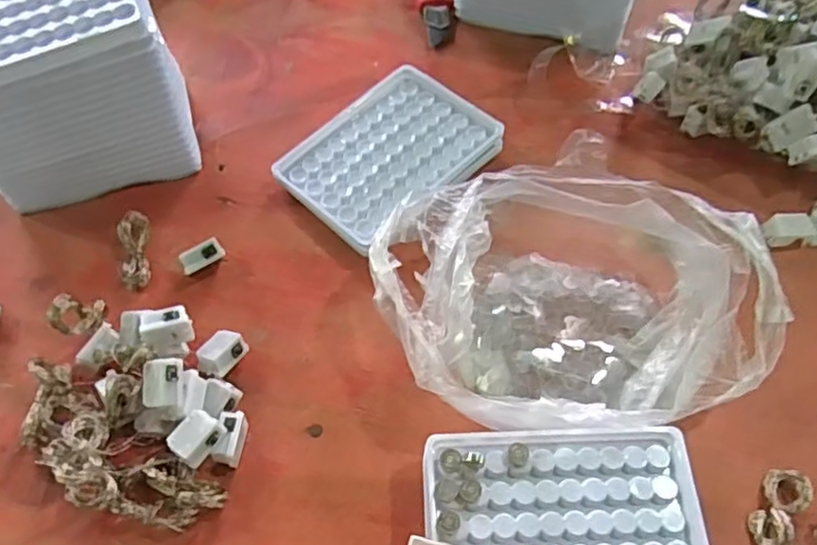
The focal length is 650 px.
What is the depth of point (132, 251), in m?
0.408
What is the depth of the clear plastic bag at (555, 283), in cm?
36.3
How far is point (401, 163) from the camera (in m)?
0.427
